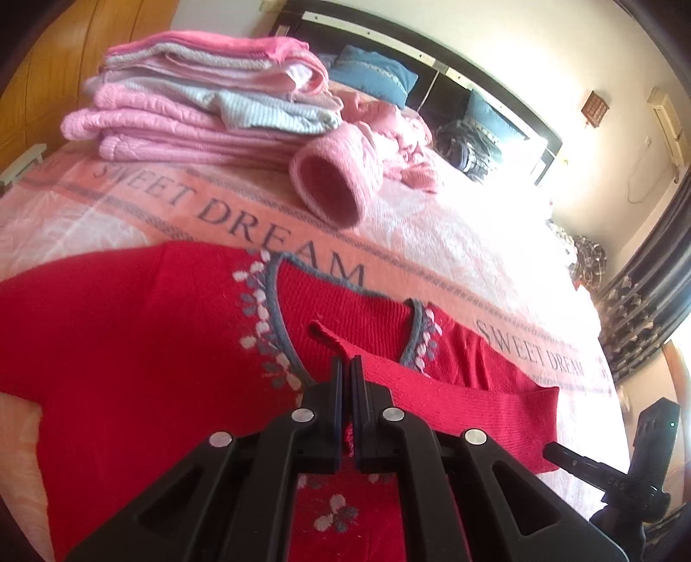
Check the photo: how much farther is the spot at 209,333 than the spot at 163,350?
2.7 centimeters.

What distance separates the spot at 177,393 from the camera?
14.6 centimeters.

From the camera, how far is the spot at 519,316?
41.1 centimeters.

